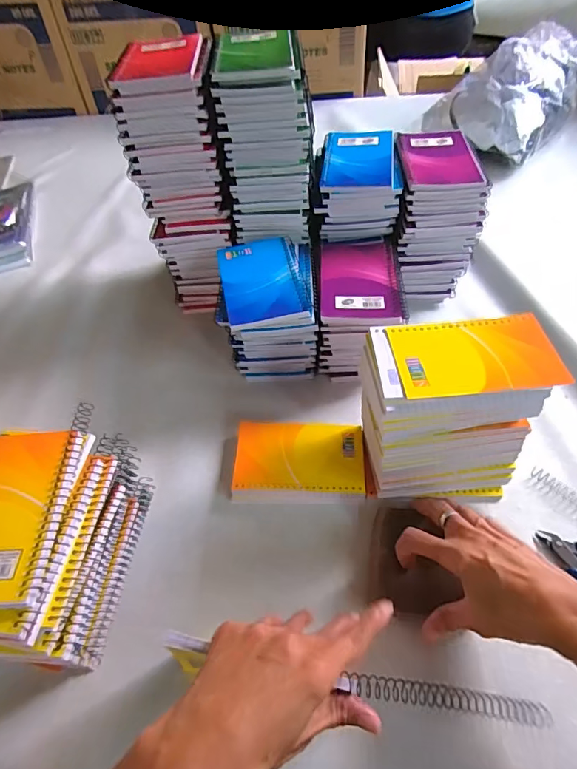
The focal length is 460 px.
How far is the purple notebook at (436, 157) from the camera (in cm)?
54.3
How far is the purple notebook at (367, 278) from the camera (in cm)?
50.2
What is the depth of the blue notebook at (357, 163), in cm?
54.4
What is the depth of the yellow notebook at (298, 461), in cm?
46.9
